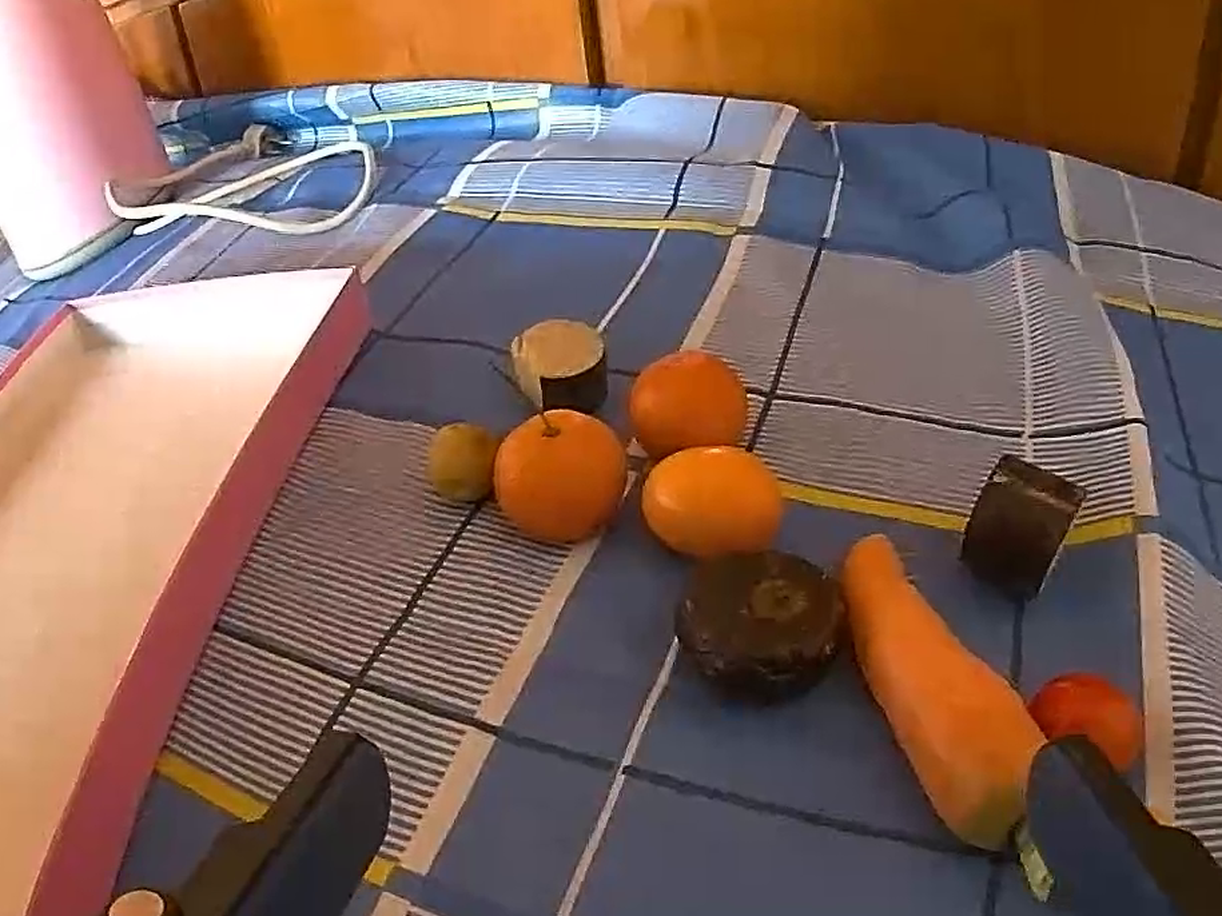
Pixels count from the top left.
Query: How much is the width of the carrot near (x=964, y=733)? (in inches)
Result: About 1 in.
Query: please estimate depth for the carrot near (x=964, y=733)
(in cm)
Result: The carrot near (x=964, y=733) sits about 17 cm away.
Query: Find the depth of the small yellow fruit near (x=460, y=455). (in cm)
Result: Maybe 25 cm.
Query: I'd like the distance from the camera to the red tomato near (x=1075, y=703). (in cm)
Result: Approximately 18 cm.
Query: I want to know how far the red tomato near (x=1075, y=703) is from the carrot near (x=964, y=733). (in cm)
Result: Close to 3 cm.
